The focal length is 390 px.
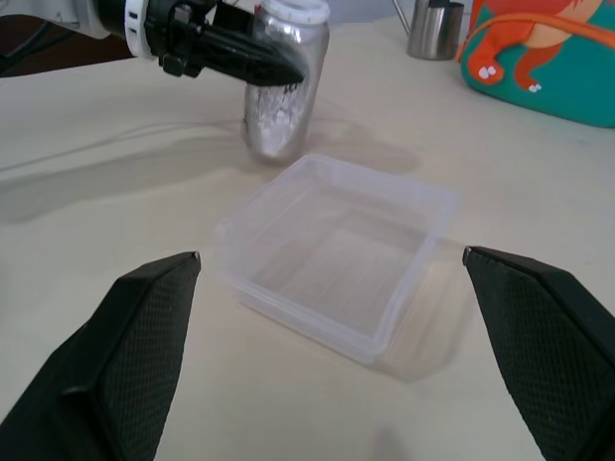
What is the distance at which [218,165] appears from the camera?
14.11 inches

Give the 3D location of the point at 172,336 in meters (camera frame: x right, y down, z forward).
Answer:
(-0.028, 0.022, 0.082)

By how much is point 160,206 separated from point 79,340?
262 mm

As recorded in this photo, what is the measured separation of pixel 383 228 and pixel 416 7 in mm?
492

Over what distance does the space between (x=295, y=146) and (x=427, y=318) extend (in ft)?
0.612

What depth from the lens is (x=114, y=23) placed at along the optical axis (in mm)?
263

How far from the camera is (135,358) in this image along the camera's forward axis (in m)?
0.065

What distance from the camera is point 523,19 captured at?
44.2 cm

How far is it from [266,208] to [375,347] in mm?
102

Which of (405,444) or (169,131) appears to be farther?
(169,131)

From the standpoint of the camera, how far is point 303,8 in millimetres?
265

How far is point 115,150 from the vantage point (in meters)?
0.382

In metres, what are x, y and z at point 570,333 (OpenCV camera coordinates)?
(0.043, 0.017, 0.064)

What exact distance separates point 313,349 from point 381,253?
0.087m

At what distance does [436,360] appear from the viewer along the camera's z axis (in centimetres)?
20.3

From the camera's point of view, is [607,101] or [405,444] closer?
[405,444]

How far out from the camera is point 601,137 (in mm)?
403

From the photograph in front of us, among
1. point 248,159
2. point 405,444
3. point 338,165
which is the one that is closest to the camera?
point 405,444

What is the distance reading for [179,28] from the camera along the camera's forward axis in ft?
0.842

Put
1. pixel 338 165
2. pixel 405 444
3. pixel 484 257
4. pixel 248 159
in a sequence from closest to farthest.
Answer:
pixel 484 257, pixel 405 444, pixel 338 165, pixel 248 159

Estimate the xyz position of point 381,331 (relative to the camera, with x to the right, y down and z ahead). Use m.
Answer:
(0.039, 0.053, 0.209)

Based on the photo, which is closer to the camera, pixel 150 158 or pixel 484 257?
pixel 484 257
